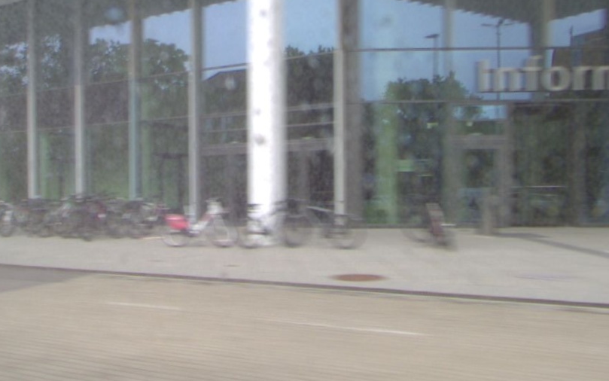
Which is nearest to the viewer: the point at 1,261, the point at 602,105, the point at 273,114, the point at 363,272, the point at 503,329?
the point at 503,329

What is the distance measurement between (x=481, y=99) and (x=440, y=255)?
7.85 metres

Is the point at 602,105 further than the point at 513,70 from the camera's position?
Yes

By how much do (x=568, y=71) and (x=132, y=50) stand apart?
41.5ft

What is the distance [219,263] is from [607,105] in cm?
1373

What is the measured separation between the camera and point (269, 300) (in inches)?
356

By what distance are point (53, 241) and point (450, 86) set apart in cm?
1105

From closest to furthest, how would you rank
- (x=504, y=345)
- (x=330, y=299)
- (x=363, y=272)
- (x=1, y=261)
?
(x=504, y=345)
(x=330, y=299)
(x=363, y=272)
(x=1, y=261)

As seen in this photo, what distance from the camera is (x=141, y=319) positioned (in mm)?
7839

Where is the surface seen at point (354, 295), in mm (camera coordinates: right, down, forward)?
(591, 1263, 9401)

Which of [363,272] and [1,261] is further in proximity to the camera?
[1,261]

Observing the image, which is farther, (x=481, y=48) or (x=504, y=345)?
(x=481, y=48)

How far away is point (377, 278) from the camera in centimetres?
1107

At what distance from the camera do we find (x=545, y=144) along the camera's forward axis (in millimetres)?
41691

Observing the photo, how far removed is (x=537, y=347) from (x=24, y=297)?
20.7ft

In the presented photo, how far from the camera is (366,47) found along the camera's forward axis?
20.1 metres

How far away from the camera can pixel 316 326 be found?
7471mm

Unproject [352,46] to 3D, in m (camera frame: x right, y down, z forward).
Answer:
(1.21, -3.66, 20.06)

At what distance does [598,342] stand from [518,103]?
14.4 m

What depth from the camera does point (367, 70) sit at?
20.2 meters

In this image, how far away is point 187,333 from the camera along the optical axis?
7.19 metres

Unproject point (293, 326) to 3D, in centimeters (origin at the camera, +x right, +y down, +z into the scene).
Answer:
(-13, 132, 750)

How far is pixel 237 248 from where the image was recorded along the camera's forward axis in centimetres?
1542
